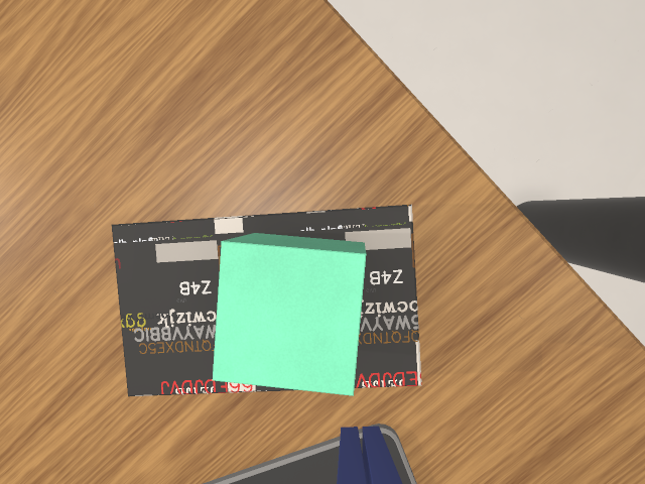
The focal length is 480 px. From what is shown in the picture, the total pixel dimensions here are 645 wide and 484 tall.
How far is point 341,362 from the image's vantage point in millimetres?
164

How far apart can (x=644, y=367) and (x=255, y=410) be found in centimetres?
20.8

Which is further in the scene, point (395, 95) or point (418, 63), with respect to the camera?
point (418, 63)

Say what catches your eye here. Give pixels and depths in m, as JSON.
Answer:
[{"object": "box", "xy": [186, 287], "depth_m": 0.222}, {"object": "block", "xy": [289, 313], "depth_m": 0.164}]

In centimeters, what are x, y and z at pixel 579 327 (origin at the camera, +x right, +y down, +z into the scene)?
(13.4, 4.4, 25.0)

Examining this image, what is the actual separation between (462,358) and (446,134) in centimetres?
11.9

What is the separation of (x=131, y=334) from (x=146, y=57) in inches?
5.74

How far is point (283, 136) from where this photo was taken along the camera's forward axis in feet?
0.836

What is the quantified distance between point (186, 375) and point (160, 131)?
13.0cm

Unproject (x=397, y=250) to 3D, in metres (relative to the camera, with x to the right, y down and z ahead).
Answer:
(0.033, 0.004, 0.213)

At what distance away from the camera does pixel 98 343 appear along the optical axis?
0.271 metres

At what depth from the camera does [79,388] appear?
0.274 metres

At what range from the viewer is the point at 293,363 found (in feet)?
0.542

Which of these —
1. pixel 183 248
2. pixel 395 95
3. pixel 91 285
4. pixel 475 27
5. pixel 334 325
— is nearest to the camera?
pixel 334 325

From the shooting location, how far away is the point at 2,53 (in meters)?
0.263

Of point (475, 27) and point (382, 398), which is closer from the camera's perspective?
point (382, 398)

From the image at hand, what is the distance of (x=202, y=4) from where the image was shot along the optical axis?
253 mm

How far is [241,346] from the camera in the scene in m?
0.166
